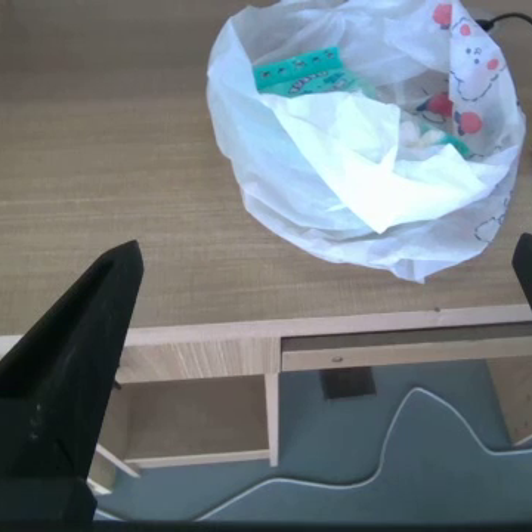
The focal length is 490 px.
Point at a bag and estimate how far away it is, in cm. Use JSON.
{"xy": [384, 206], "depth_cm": 33.9}
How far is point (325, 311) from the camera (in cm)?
36.9
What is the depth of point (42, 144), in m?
0.453
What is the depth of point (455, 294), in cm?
38.1
